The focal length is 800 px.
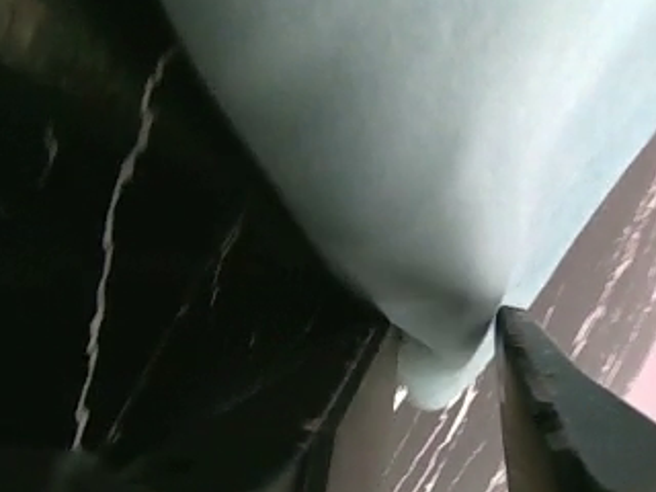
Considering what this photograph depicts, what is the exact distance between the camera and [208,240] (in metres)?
0.104

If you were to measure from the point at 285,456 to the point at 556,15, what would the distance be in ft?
0.226

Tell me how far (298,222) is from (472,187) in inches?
1.02

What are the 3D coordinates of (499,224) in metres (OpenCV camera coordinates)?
(0.029, -0.004, 0.131)

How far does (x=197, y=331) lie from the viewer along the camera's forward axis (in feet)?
0.363

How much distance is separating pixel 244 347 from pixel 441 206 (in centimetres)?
3.6

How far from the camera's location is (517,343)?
122 millimetres

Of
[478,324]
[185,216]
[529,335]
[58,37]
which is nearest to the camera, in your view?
[58,37]

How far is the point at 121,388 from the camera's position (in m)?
0.104

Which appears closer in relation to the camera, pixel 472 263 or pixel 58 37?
pixel 58 37

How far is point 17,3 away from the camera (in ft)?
0.229

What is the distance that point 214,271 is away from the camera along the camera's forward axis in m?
0.107

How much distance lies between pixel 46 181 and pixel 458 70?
5.0cm

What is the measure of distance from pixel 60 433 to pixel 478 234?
2.61 inches

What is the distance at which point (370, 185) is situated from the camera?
0.105m

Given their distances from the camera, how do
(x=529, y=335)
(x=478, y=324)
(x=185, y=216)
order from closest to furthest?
(x=185, y=216) < (x=529, y=335) < (x=478, y=324)

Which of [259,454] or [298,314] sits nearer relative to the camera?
[259,454]

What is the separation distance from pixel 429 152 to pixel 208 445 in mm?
47

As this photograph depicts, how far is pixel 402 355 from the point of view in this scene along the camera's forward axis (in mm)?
156

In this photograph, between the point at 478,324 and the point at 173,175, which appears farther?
the point at 478,324

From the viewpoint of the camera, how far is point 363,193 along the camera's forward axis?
0.106m

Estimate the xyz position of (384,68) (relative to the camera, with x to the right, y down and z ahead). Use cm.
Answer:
(0.7, -2.1, 9.2)

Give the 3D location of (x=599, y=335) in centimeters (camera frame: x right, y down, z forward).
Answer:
(12.5, 4.1, 35.6)
